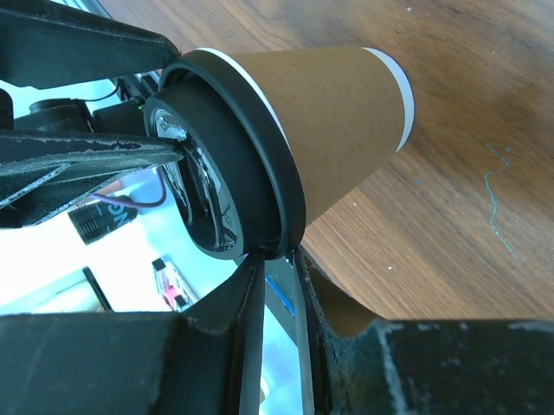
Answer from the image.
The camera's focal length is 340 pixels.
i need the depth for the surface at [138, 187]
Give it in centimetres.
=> It's roughly 68.4 centimetres from the lens.
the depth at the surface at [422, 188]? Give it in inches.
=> Estimated at 7.2 inches.
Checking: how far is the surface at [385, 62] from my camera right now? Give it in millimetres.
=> 157 millimetres.
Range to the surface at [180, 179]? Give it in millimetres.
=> Maybe 148 millimetres.
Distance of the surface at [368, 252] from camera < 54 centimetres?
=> yep
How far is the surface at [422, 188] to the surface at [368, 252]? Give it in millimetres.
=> Around 73 millimetres, point to point.
